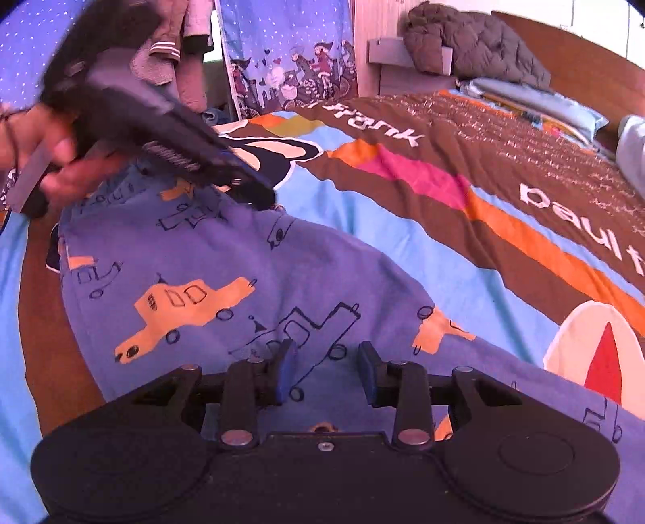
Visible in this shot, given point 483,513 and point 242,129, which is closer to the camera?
point 483,513

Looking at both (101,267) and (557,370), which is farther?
(101,267)

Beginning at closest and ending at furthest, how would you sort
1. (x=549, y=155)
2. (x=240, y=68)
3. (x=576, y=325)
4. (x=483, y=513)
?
(x=483, y=513)
(x=576, y=325)
(x=549, y=155)
(x=240, y=68)

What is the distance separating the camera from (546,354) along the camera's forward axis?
160 millimetres

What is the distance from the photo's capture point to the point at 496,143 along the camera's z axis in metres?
0.50

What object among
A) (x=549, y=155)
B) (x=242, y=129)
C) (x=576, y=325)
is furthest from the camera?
(x=549, y=155)

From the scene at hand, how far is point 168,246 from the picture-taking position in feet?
0.66

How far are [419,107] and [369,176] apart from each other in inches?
17.63

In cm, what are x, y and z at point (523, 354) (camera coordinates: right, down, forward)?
(12.8, 4.9, 16.2)

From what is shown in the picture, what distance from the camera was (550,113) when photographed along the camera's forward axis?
0.86m

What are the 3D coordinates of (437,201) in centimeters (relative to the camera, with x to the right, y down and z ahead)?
(11.5, -8.0, 29.1)

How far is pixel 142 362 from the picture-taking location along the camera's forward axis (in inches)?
5.19

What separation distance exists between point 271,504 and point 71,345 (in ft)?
0.59

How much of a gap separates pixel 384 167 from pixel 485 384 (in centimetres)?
32.0

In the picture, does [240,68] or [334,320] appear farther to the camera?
[240,68]

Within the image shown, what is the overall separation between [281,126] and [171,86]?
565 millimetres

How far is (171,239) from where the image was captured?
0.21 metres

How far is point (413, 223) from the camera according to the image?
0.25 meters

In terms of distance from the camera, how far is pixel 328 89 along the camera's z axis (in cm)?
97.4

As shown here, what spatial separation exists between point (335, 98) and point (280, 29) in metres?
0.36

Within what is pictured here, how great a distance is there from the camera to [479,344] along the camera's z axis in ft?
0.54

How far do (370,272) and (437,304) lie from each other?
0.164 feet

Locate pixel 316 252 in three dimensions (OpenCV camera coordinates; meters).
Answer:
(-0.007, -0.017, 0.199)
